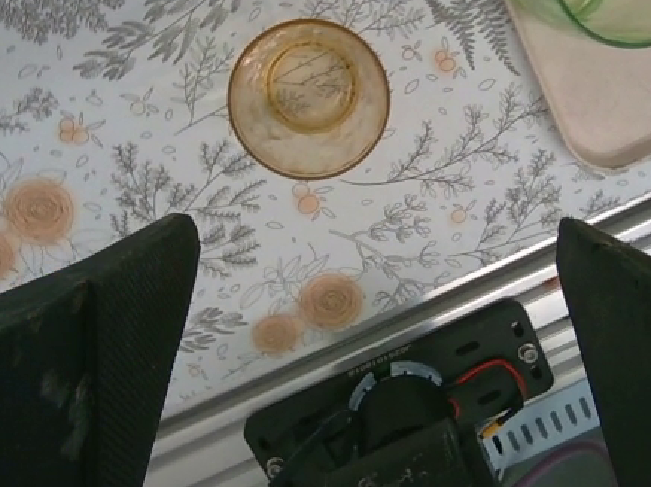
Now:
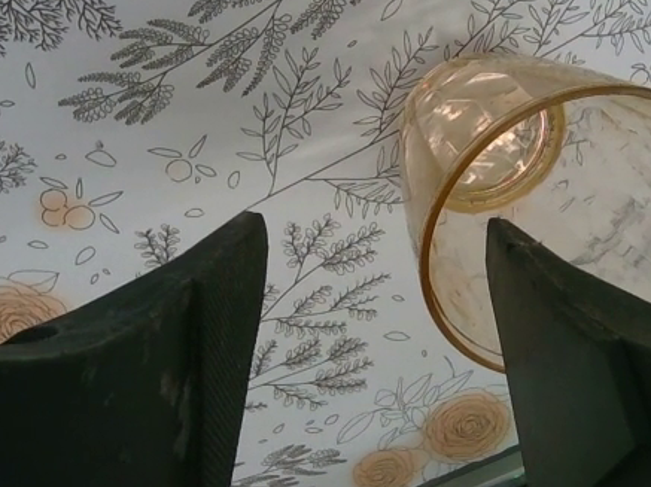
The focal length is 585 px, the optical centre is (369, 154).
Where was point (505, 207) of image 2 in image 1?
[331, 133]
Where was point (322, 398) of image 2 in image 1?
[228, 270]
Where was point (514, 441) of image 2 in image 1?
[369, 316]
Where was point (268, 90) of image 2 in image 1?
[188, 61]
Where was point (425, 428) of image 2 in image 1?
[300, 300]
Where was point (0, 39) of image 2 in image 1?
[45, 32]
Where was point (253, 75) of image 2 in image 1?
[179, 52]
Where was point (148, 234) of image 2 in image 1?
[119, 148]
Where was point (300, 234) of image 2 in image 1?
[208, 150]
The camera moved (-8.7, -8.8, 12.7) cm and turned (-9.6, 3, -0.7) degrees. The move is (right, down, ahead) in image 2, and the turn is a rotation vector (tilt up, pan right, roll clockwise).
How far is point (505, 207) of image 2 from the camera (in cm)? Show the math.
In image 1: (331, 133)
Lens distortion: small
With the camera's turn undone = (331, 133) rotated by (9.6, -3, 0.7) degrees = (300, 32)
Shift in x = 300 - 505 = -205 px
Pixels from centre = 300 - 369 = -69 px
Depth = (focal length * move right - pixels from centre * move ahead) / shift = (585 * (-8.7) - (-69) * 12.7) / (-205) = (-5089.5 - (-876.3)) / (-205) = -4213.2 / (-205) = 20.6 cm
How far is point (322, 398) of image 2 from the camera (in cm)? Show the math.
In image 1: (228, 270)
Lens distortion: small
With the camera's turn undone = (228, 270) rotated by (9.6, -3, 0.7) degrees = (197, 169)
Shift in y = 169 - 398 = -229 px
Pixels from centre = 169 - 154 = 15 px
Depth = (focal length * move down - pixels from centre * move ahead) / shift = (585 * (-8.8) - 15 * 12.7) / (-229) = (-5148 - 190.5) / (-229) = -5338.5 / (-229) = 23.3 cm
